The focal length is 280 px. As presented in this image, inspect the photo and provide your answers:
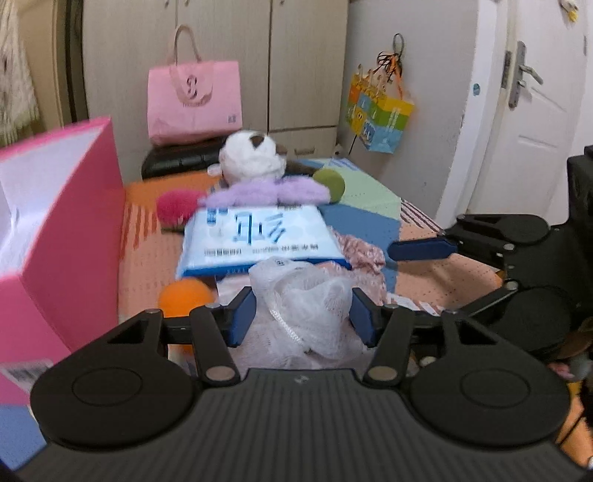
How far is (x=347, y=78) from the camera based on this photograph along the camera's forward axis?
107.7cm

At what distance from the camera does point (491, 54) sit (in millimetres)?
508

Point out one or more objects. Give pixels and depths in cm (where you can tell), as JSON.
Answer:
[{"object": "white plush toy", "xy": [252, 156], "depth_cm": 31.1}, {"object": "green ball", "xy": [329, 183]}, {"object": "open pink box", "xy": [74, 222], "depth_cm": 12.1}, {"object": "pink tote bag", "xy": [193, 99], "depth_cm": 78.1}, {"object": "orange ball", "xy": [185, 292], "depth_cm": 16.0}, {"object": "blue-and-white tissue pack", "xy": [256, 233], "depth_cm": 21.3}]

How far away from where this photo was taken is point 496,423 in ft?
0.11

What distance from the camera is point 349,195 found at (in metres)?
0.36

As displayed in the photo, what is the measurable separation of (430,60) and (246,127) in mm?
727

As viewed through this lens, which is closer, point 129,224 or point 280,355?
point 280,355

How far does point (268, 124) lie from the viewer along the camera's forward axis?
42.28 inches

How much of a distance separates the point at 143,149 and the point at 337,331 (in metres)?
1.03

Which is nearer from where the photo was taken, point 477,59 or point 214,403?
point 214,403

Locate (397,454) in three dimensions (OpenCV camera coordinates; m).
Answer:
(0.017, 0.039, 0.034)

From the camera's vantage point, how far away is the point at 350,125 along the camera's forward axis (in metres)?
0.97

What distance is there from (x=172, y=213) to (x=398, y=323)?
0.740ft

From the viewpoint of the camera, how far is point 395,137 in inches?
33.03

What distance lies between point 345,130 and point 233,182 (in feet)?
3.27

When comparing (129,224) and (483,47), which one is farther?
(483,47)

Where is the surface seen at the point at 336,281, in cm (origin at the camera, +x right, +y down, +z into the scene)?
(1.9, 2.7, 14.1)

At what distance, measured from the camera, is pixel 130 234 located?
26.0cm
